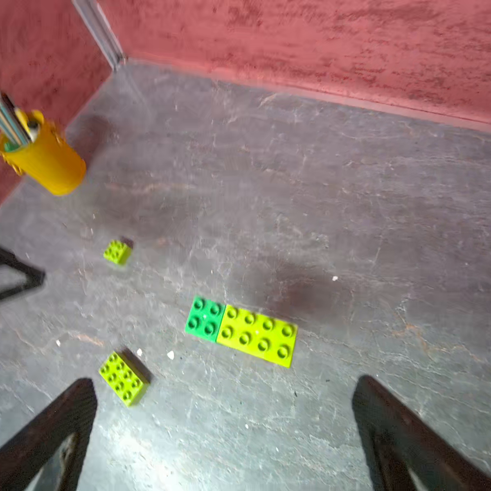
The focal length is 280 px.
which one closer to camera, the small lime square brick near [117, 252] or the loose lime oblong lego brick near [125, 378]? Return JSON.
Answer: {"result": "loose lime oblong lego brick"}
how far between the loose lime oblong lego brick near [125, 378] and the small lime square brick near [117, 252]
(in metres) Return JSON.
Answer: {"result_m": 0.178}
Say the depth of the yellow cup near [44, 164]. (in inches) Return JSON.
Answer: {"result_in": 19.6}
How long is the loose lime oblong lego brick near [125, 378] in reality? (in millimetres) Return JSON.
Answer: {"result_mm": 69}
